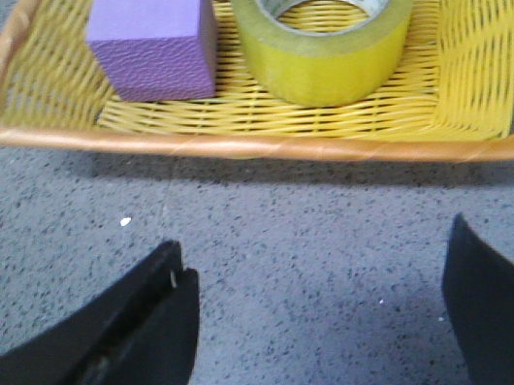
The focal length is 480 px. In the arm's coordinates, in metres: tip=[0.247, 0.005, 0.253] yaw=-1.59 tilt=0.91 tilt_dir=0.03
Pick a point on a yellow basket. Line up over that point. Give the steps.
Yellow basket: pixel (444, 108)
Spot straight below the gripper: (340, 356)
Gap right in the picture ≈ 0.070 m
Gap up in the picture ≈ 0.134 m
Picture right, in the arm's axes = (cos(yaw), sin(yaw)) = (cos(-1.59), sin(-1.59)) = (-0.019, -1.000)
Picture up, in the arm's axes = (-sin(yaw), cos(yaw)) = (1.000, -0.019)
Move = gap right × picture right + gap up × picture up = 0.070 × (-0.019, -1.000) + 0.134 × (1.000, -0.019) = (0.133, -0.073) m
Goal = tip + move = (0.247, 0.005) + (0.133, -0.073) = (0.380, -0.068) m
Length of the move = √(0.133² + (-0.073)²) = 0.152 m
Lined up already (within 0.02 m)? 0.152 ≥ 0.02, so no
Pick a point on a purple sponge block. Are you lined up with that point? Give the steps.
Purple sponge block: pixel (151, 33)
Spot straight below the gripper: (340, 356)
Gap right in the picture ≈ -0.091 m
Gap up in the picture ≈ 0.152 m
Picture right, in the arm's axes = (cos(yaw), sin(yaw)) = (cos(-1.59), sin(-1.59)) = (-0.019, -1.000)
Picture up, in the arm's axes = (-sin(yaw), cos(yaw)) = (1.000, -0.019)
Move = gap right × picture right + gap up × picture up = -0.091 × (-0.019, -1.000) + 0.152 × (1.000, -0.019) = (0.154, 0.088) m
Goal = tip + move = (0.247, 0.005) + (0.154, 0.088) = (0.401, 0.093) m
Length of the move = √(0.154² + 0.088²) = 0.177 m
Lined up (within 0.02 m)? 0.177 ≥ 0.02, so no
